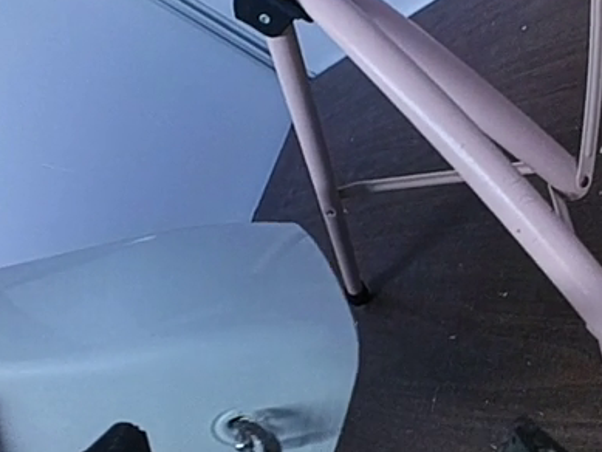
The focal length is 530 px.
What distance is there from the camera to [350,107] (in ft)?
2.235

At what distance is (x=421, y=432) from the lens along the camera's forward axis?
330 mm

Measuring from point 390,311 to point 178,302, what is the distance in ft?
0.921

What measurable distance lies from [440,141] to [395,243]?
1.058ft

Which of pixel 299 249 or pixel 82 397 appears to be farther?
pixel 299 249

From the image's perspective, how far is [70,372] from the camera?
14.6 centimetres

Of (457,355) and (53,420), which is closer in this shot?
(53,420)

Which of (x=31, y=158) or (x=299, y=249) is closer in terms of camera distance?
(x=299, y=249)

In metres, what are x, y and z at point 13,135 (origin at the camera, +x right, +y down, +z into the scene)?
(-0.434, -0.127, 0.702)

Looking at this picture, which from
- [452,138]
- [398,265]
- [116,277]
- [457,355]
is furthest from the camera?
[398,265]

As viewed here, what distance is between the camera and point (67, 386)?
14.8 cm

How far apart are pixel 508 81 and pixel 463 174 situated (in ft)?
1.049

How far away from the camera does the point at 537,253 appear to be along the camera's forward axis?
132 millimetres

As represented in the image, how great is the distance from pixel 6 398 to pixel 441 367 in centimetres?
27.8

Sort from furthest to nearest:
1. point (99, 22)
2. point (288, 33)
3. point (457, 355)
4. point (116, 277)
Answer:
point (99, 22), point (457, 355), point (288, 33), point (116, 277)

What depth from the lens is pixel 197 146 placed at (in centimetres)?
84.3

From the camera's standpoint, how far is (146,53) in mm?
816

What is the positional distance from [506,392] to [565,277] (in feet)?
0.613

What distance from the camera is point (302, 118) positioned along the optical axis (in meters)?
0.253

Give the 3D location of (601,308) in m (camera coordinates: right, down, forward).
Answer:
(0.080, 0.024, 0.124)

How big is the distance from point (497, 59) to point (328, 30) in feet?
1.123

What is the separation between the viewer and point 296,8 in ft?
0.540

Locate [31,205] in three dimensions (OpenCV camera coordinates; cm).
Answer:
(-39.8, -2.4, 70.8)
